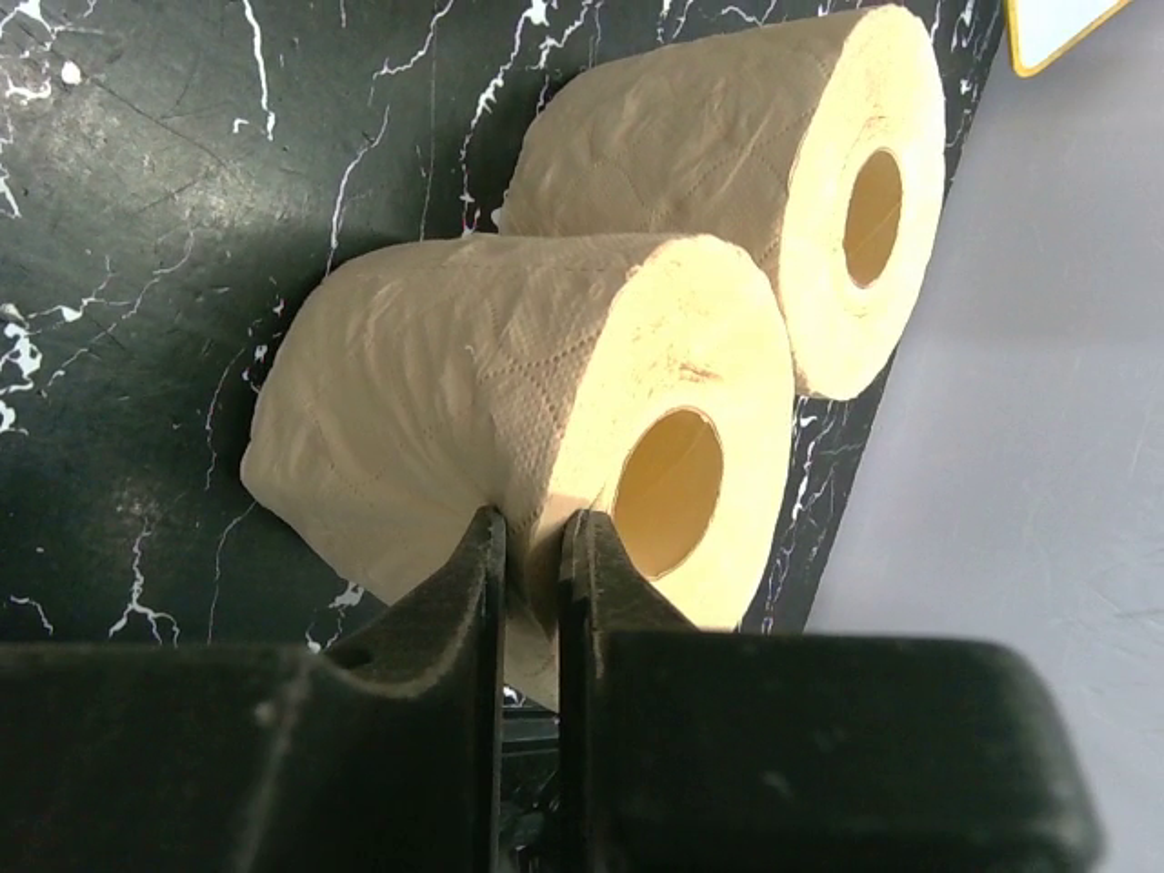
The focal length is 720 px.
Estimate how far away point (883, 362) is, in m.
0.24
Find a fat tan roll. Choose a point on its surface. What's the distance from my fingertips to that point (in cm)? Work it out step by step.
Where the fingertips would meet: at (544, 524), depth ≈ 14.9 cm
Fat tan roll: at (790, 140), depth ≈ 17.7 cm
Forward = object depth - fingertip depth = 17.7 - 14.9 = 2.8 cm
Right of the fingertips ≈ 5.9 cm
Down from the fingertips ≈ -9.2 cm
Distance = sqrt(forward^2 + right^2 + down^2) = sqrt(2.8^2 + 5.9^2 + (-9.2)^2) = 11.3 cm
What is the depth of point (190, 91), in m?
0.17
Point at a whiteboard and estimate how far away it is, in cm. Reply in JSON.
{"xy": [1057, 35], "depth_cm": 51.6}
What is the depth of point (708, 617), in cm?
18.4
